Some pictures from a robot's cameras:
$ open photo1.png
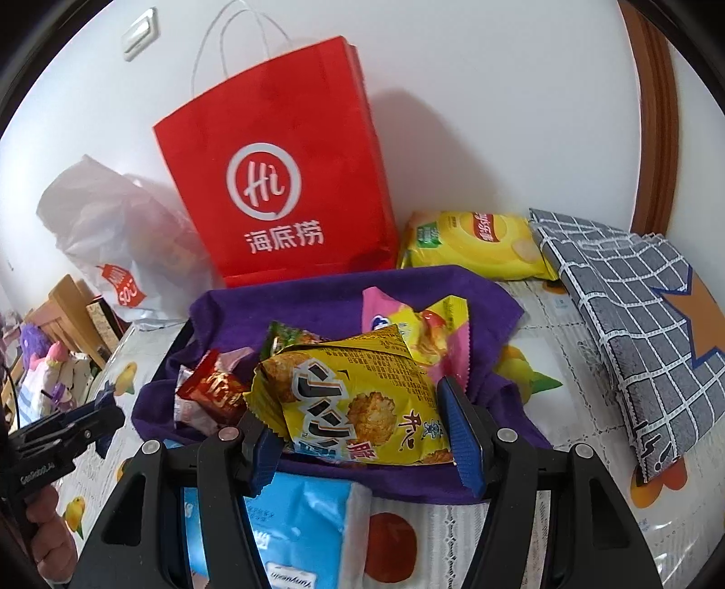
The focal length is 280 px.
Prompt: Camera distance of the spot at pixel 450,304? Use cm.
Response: 21.1 cm

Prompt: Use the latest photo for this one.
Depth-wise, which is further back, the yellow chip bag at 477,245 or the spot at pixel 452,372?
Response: The yellow chip bag at 477,245

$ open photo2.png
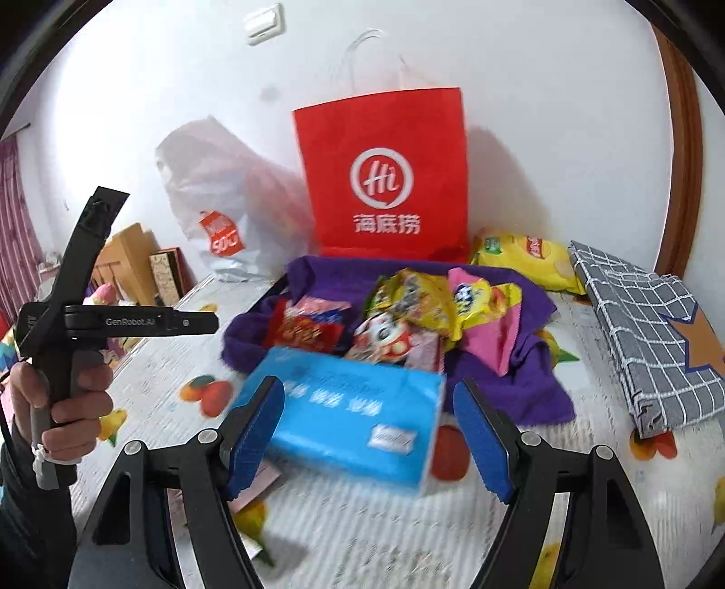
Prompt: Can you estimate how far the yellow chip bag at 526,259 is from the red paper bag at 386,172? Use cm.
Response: 23.3 cm

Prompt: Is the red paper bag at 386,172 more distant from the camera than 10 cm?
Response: Yep

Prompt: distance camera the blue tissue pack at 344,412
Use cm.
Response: 17.8 cm

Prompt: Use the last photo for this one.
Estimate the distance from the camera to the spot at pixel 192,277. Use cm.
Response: 77.7 cm

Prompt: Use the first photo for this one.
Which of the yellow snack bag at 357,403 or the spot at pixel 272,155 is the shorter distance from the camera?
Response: The yellow snack bag at 357,403

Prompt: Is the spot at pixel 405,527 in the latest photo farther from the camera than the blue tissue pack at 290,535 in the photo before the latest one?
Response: Yep

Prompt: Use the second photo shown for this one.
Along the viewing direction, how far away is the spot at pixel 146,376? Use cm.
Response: 30.2 cm

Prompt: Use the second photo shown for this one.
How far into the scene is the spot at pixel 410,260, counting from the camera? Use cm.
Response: 39.1 cm

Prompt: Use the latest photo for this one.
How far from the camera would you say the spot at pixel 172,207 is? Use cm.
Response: 39.6 cm

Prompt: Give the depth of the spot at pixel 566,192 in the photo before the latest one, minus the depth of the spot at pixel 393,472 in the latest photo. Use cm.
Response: 17.6 cm

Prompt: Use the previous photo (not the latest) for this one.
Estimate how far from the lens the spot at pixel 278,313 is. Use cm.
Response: 32.3 cm

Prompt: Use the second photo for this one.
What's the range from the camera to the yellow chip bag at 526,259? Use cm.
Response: 35.7 cm

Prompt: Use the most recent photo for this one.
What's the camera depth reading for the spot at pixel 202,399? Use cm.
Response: 26.8 cm

